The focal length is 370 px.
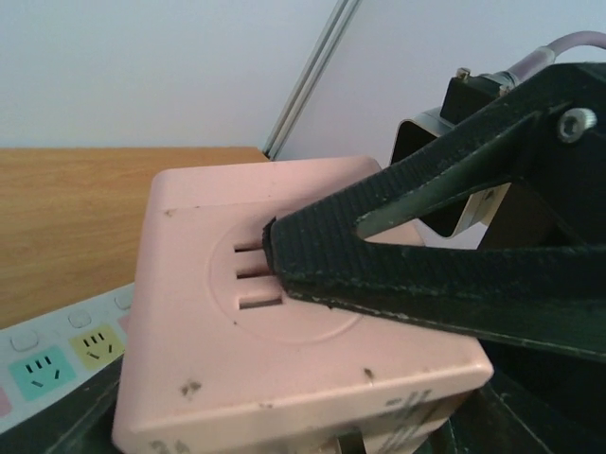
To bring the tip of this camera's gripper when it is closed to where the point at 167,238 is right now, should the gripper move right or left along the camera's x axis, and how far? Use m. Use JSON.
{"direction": "left", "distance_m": 0.026}

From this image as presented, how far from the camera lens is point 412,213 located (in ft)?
0.255

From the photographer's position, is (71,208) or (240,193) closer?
(240,193)

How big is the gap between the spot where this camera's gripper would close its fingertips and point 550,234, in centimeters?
7.5

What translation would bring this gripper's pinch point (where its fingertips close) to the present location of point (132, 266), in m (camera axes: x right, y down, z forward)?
(-0.195, 0.015, 0.331)

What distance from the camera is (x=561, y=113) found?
0.254 feet

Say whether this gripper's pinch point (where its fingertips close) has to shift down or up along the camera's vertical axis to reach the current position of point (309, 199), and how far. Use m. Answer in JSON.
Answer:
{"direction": "up", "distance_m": 0.040}

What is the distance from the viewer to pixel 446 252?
0.062m

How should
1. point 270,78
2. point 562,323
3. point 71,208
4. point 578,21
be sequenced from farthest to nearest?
point 270,78, point 578,21, point 71,208, point 562,323

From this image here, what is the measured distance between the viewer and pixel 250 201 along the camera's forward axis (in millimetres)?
81

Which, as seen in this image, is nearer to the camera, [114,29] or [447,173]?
[447,173]

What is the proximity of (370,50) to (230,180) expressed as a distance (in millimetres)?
705

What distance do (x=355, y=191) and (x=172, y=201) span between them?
0.126 feet

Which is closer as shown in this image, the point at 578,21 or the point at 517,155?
the point at 517,155

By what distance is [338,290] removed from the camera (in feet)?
0.204

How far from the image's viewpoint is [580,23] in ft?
1.680

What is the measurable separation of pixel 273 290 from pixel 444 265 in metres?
0.030

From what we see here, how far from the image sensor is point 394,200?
73 mm

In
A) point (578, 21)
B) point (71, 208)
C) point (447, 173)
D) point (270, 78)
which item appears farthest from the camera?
point (270, 78)

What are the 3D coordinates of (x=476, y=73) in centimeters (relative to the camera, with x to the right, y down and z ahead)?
(28.7, -24.6, 59.7)

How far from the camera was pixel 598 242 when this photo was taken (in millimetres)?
71

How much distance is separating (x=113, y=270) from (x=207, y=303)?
0.400 metres

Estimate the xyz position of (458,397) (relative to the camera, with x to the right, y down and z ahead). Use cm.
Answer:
(2.8, 3.1, 6.5)

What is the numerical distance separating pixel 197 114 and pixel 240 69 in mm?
110

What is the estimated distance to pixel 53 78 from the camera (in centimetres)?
45.7

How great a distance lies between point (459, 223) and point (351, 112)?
24.82 inches

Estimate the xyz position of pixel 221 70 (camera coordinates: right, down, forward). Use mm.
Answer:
(-133, -261, 624)
